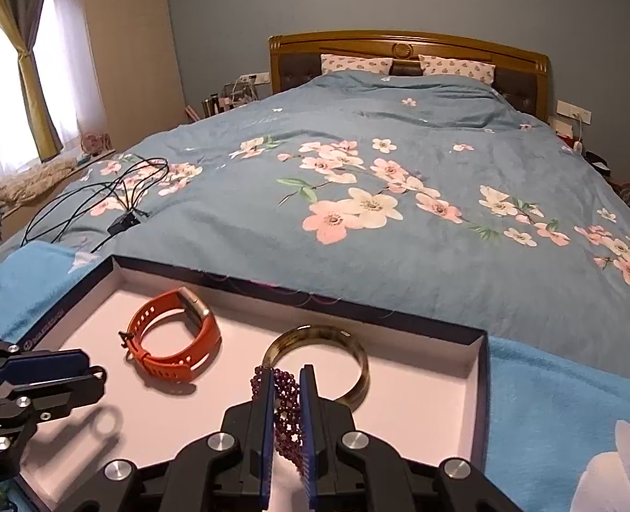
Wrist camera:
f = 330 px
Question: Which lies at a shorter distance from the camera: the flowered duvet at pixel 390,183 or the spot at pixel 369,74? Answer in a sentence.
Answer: Of the spot at pixel 369,74 and the flowered duvet at pixel 390,183, the one nearer the lens is the flowered duvet at pixel 390,183.

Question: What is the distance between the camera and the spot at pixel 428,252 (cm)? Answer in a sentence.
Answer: The spot at pixel 428,252 lies at roughly 39.3 centimeters from the camera.

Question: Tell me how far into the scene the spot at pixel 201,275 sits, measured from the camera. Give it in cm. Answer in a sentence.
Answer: The spot at pixel 201,275 appears at a camera distance of 22.6 centimeters.

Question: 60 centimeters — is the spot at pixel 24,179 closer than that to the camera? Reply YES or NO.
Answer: NO.

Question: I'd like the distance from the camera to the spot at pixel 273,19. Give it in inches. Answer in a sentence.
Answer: The distance from the camera to the spot at pixel 273,19 is 74.7 inches.

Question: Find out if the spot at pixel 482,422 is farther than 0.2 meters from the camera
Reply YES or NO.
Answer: NO.

